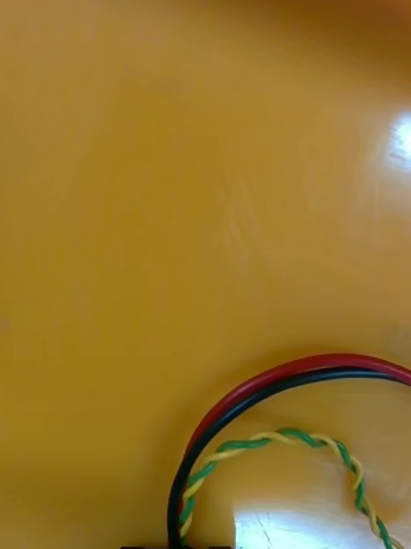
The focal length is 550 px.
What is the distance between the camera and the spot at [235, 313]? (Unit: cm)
The depth of the spot at [235, 313] is 8.6 cm.

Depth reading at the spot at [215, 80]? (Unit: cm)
The spot at [215, 80] appears at a camera distance of 7.8 cm.

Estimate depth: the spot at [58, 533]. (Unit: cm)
The spot at [58, 533] lies at roughly 9.2 cm from the camera.

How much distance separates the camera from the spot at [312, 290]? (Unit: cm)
In this image, the depth of the spot at [312, 290] is roughly 8.6 cm.

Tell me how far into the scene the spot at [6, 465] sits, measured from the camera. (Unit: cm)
The estimated depth of the spot at [6, 465] from the camera is 8.8 cm.

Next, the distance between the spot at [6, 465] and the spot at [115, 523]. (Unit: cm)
Between the spot at [6, 465] and the spot at [115, 523], the distance is 2.2 cm.

